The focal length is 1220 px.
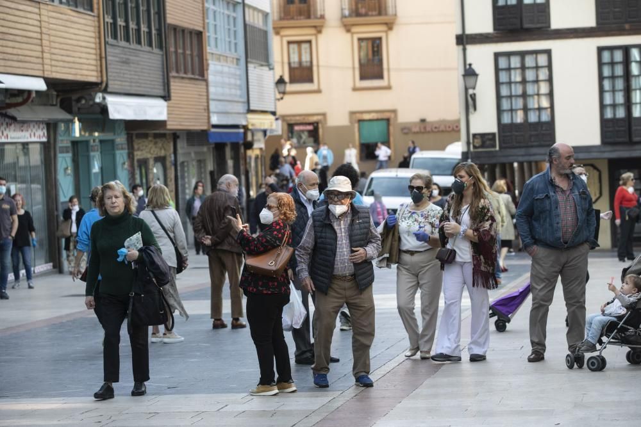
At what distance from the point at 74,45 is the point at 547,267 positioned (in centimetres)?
1522

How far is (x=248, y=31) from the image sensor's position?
40.7 metres

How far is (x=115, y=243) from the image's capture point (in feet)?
34.0

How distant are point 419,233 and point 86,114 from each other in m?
17.1

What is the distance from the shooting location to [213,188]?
39.0 meters

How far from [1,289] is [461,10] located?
1758cm

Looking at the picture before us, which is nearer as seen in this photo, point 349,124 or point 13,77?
point 13,77

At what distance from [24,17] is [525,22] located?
16065mm

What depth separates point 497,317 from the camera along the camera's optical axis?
14.0 metres

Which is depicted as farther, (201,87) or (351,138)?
(351,138)

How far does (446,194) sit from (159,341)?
84.9 ft

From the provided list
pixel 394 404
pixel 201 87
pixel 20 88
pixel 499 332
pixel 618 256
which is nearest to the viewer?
pixel 394 404

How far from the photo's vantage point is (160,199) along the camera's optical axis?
14.1 meters

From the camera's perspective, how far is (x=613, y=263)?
26391 millimetres

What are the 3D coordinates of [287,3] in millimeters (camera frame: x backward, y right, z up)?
(-59625, -1613, 10275)

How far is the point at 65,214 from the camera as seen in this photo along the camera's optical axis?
2503cm

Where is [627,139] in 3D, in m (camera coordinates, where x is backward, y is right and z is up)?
(-33.91, 8.52, 2.07)

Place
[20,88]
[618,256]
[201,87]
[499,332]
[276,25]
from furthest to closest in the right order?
[276,25], [201,87], [618,256], [20,88], [499,332]

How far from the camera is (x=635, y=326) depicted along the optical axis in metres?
10.9

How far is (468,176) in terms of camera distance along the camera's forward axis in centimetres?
1159

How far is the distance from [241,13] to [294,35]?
1998 cm

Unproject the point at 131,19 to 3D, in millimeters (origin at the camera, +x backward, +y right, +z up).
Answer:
(-28375, -4390, 4517)

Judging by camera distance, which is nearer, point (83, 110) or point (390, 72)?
point (83, 110)
